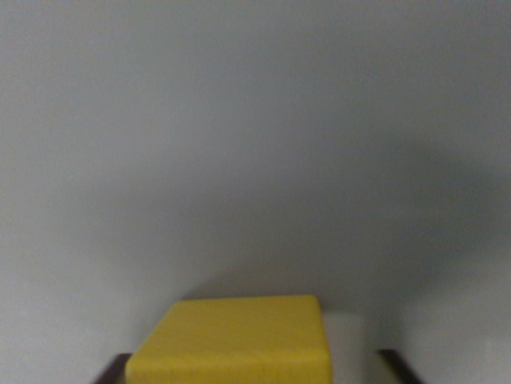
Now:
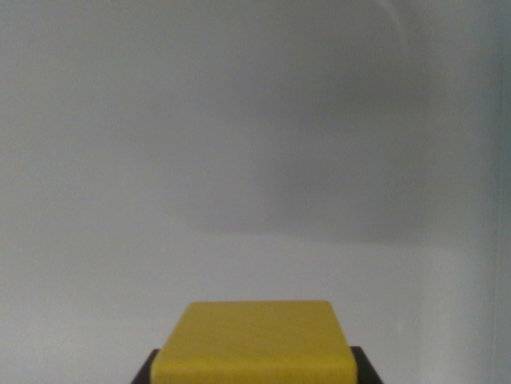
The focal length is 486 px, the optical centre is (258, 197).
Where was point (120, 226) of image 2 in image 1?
[30, 184]
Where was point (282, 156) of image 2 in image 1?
[296, 64]
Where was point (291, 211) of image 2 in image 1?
[310, 158]
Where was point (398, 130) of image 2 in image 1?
[492, 16]
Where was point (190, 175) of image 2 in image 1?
[144, 99]
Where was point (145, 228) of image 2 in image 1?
[72, 188]
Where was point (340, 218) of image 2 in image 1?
[392, 167]
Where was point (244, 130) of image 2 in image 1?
[233, 21]
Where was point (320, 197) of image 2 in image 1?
[359, 133]
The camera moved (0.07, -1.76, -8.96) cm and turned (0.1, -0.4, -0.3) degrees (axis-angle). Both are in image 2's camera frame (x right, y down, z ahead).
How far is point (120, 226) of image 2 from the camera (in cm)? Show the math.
In image 1: (30, 184)
Lens distortion: small
With the camera's turn undone = (30, 184) rotated by (-0.1, 0.4, 0.3) degrees = (34, 184)
Shift in x = 34 − 120 = -86 px
Pixels from centre = 34 − 258 = -224 px
Depth = (focal length × move right − pixels from centre × move ahead) ÷ shift = (486 × 0.07 − (-224) × (-8.96)) ÷ (-86) = (34.02 − 2007.04) ÷ (-86) = -1973.02 ÷ (-86) = 22.9 cm
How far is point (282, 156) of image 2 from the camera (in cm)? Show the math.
In image 1: (296, 64)
Lens distortion: small
With the camera's turn undone = (296, 64) rotated by (-0.1, 0.4, 0.3) degrees = (300, 65)
Shift in y = 65 − 156 = -91 px
Pixels from centre = 65 − 197 = -132 px
Depth = (focal length × move down − pixels from centre × move ahead) ÷ shift = (486 × (-1.76) − (-132) × (-8.96)) ÷ (-91) = (-855.36 − 1182.72) ÷ (-91) = -2038.08 ÷ (-91) = 22.4 cm
